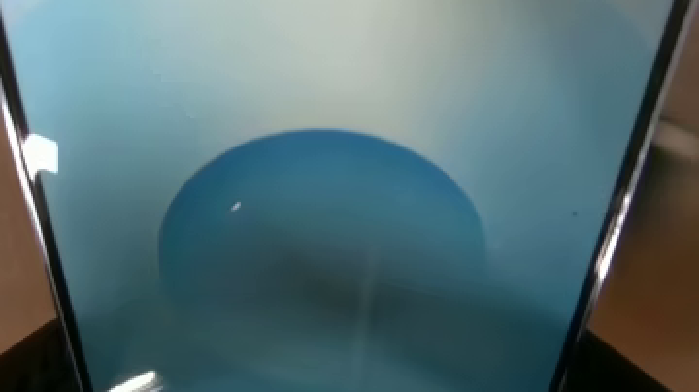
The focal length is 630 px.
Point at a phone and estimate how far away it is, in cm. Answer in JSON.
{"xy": [332, 65], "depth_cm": 6.1}
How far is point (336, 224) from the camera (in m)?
0.070
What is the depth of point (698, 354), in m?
0.194
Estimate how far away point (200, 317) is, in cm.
7.7
